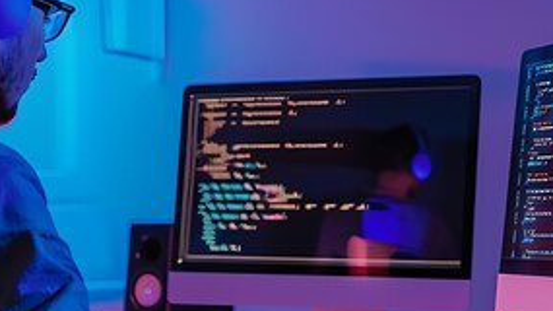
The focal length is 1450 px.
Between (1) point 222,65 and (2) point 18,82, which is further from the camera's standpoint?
(1) point 222,65

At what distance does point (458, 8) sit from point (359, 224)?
0.72 metres

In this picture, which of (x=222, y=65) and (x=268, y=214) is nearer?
(x=268, y=214)

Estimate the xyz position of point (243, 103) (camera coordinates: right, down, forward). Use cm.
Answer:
(-6, -9, 268)

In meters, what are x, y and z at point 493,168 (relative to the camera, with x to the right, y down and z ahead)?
(0.45, 0.03, 3.04)

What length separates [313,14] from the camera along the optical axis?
3196 mm

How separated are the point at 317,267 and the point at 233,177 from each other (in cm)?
24

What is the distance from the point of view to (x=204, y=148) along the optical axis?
2.70 meters

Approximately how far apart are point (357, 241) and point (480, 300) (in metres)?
0.60

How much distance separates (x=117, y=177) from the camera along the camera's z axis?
324 cm

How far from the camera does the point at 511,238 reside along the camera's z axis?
2.33 m

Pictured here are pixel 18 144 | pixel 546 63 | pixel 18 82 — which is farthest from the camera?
pixel 18 144

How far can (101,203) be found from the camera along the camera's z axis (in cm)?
320

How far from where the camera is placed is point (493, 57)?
306 cm

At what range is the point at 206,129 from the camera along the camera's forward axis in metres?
2.71

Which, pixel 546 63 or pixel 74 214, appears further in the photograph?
pixel 74 214

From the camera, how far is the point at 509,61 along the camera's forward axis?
3.04m

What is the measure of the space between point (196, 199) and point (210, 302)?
194mm

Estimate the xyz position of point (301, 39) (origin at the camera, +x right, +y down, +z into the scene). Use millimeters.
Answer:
(56, -255, 3208)

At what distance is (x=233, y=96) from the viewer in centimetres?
269

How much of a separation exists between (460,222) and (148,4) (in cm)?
109

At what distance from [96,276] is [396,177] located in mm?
915

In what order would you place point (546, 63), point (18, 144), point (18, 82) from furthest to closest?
point (18, 144), point (546, 63), point (18, 82)
